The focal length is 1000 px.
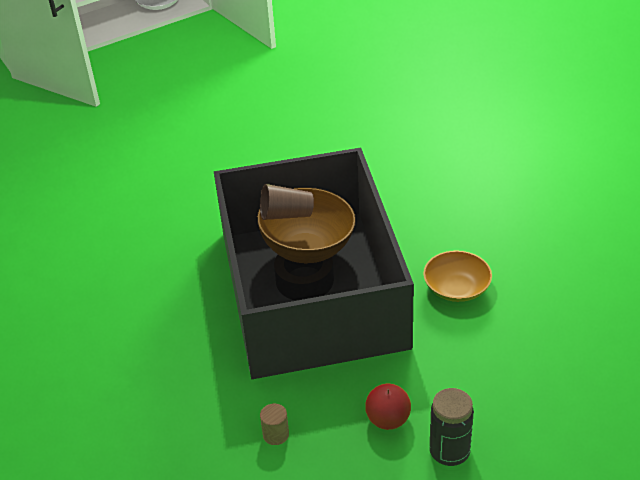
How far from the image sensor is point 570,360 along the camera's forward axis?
1796 millimetres

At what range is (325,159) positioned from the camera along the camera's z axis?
6.561ft

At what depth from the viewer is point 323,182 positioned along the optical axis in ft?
6.69

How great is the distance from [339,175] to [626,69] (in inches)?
34.86

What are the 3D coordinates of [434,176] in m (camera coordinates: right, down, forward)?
(0.252, -0.140, 2.198)

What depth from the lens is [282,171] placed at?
2.00 metres

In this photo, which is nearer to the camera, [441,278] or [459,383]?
[459,383]

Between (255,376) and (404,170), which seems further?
(404,170)

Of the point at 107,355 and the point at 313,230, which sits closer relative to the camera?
the point at 107,355

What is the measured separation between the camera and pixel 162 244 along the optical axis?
2079 millimetres

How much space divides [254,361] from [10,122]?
104.6 centimetres

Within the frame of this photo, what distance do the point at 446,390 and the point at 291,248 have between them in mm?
427

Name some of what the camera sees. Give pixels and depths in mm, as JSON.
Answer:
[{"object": "bowl", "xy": [457, 275], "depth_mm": 1963}, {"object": "cylinder", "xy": [274, 424], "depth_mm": 1654}]

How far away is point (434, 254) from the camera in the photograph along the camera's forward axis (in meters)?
2.02

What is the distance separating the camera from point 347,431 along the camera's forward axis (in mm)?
1706

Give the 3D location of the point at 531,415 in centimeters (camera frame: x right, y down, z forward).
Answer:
(36.2, 30.0, 171.2)

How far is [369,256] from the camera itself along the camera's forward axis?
6.617 feet

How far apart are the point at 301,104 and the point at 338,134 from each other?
0.15m
